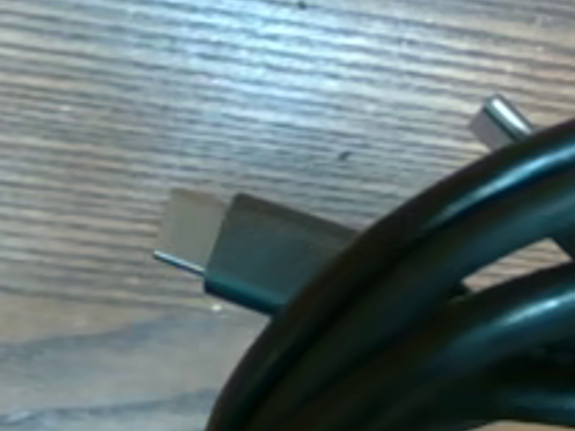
Q: Is the spot at (x=42, y=297) more distant from the camera than 0.4 m? Reply YES or NO.
A: NO
Q: How far away from the viewer does the spot at (x=136, y=258) sit? A rough figure will do.
A: The camera is 0.21 m from the spot at (x=136, y=258).
Q: Tell me the distance from the camera to the spot at (x=106, y=396). A rough figure will do.
A: That's 0.22 m.
